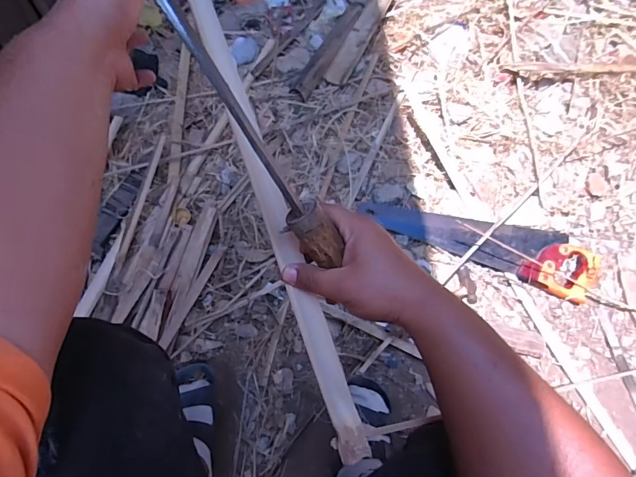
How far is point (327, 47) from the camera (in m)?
0.970
